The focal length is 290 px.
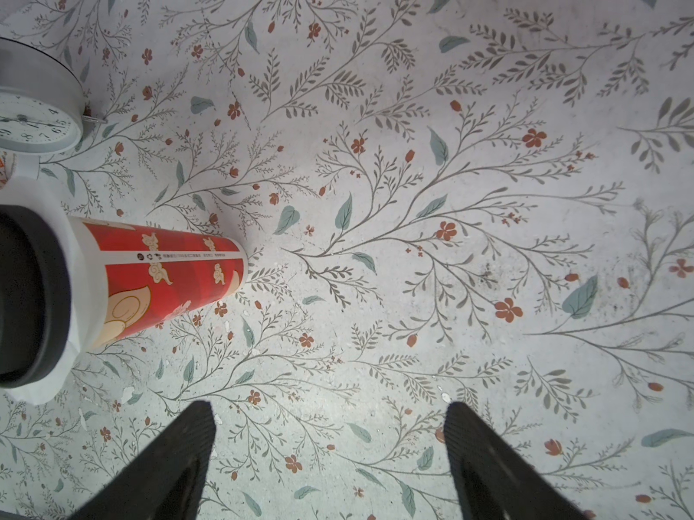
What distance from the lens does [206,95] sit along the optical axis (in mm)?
311

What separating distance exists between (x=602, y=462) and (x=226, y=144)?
426 millimetres

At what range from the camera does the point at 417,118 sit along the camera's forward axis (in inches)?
10.15

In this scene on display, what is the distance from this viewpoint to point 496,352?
253 millimetres

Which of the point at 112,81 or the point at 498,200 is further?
the point at 112,81

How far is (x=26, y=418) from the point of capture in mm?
421

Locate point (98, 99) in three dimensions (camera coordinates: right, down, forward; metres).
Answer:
(-0.324, -0.196, 0.353)

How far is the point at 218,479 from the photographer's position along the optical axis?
0.33m

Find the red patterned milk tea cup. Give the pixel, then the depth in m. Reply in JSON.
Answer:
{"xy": [167, 274], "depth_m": 0.198}

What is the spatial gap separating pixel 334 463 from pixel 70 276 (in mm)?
270

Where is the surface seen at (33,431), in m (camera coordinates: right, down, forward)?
(-0.482, 0.246, 0.419)

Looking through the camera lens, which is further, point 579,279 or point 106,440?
point 106,440

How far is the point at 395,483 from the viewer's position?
279 mm

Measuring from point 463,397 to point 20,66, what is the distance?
1.706ft

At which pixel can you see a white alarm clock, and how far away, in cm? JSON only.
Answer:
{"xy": [16, 119], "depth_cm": 30.0}

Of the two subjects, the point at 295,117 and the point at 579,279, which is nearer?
the point at 579,279

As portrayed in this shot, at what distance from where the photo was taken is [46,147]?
0.34m

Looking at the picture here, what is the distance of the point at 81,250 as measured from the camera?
140mm

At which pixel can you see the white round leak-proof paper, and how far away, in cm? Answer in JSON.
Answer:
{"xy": [46, 205], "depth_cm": 14.0}

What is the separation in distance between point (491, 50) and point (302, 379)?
0.32 m

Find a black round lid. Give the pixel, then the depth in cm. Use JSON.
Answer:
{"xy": [37, 288], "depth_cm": 13.1}
